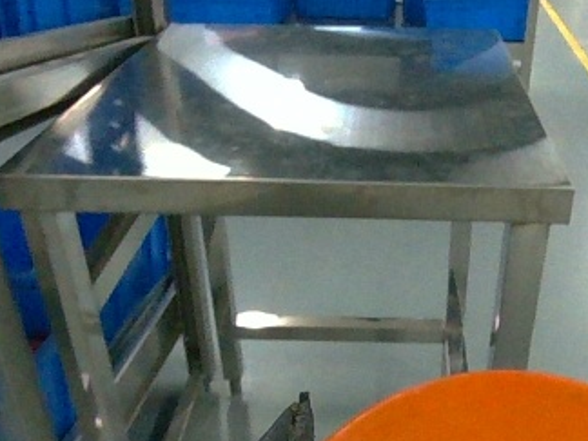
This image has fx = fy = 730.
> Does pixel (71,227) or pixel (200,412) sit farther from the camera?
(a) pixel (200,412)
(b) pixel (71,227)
a
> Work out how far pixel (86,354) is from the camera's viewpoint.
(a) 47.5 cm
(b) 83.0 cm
b
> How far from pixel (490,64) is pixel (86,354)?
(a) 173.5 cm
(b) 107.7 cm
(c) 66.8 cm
c
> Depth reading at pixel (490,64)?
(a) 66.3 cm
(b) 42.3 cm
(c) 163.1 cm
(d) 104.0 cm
d
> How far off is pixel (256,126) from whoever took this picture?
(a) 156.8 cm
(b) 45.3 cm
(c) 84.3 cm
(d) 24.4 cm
c
